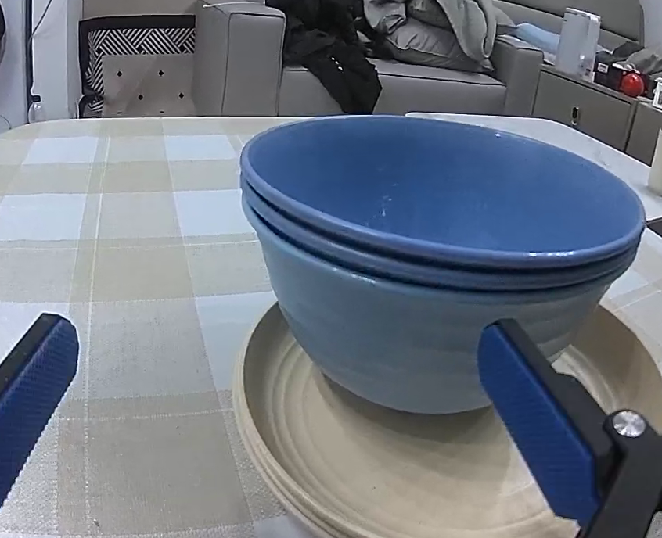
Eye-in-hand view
Depth reading at the checked-cloth tabletop at <105, 235>? Give it in centimetres.
=> 39.4
Is the camera closer to the spot at <100, 236> than to the spot at <584, 270>? Reply YES or NO.
=> NO.
